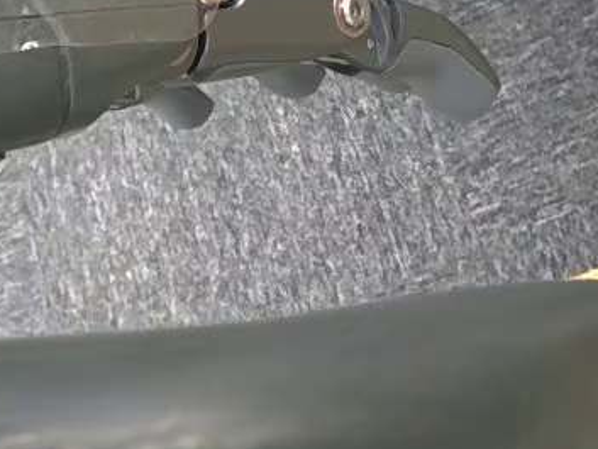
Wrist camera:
- which is deeper the surface at x=514, y=234 or the surface at x=148, y=204
- The surface at x=148, y=204
- How far is the surface at x=405, y=248 from where the picture was taken?
- Roughly 59.7 centimetres
- How far does the camera sit from the surface at x=278, y=175?
- Roughly 64.4 centimetres
- What depth would a depth sensor at the camera report for the surface at x=38, y=322?
- Roughly 69.2 centimetres
- What's the spatial distance between the surface at x=38, y=322 and the surface at x=278, y=175?
- Roughly 27.3 centimetres
